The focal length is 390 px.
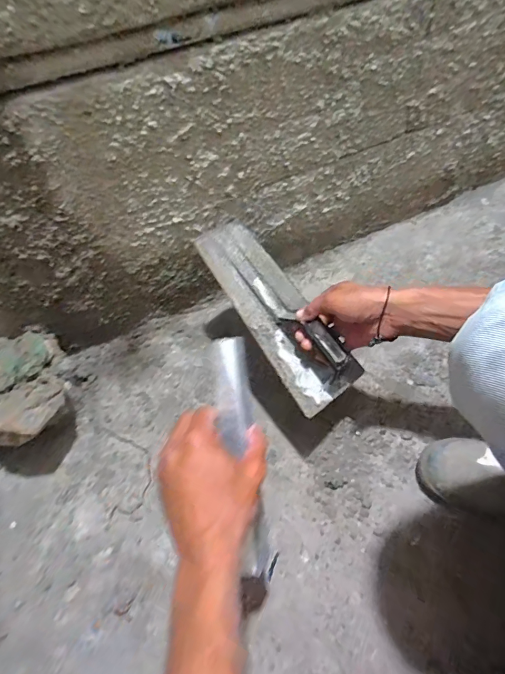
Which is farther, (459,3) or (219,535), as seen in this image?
(459,3)

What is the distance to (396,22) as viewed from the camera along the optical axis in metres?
0.463

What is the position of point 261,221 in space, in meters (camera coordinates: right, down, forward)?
(0.018, -0.199, 0.643)

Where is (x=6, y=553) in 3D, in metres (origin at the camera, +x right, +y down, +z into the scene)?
(-0.345, 0.302, 0.590)

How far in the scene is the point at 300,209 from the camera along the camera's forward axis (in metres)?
0.655

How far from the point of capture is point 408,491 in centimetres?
55.3

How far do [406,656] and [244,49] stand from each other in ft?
2.427

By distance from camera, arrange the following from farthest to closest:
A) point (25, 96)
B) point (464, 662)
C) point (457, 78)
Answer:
point (457, 78)
point (464, 662)
point (25, 96)

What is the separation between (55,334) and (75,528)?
0.987 ft

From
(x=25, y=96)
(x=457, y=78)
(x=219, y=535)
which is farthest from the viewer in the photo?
(x=457, y=78)

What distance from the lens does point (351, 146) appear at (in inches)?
23.32

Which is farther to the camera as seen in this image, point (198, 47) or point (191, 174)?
point (191, 174)

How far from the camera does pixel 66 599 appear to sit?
0.554 metres

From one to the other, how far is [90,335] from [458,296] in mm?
597

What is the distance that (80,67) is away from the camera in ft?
1.323

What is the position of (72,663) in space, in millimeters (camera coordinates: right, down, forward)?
(-218, 399, 516)

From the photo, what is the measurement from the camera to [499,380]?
18.5 cm

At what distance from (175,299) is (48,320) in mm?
203

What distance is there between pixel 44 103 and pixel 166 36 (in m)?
0.147

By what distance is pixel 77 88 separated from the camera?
0.414 meters

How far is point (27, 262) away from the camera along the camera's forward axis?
544 mm

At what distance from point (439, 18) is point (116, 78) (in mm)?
426

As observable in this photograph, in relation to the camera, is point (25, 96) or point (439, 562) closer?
point (25, 96)
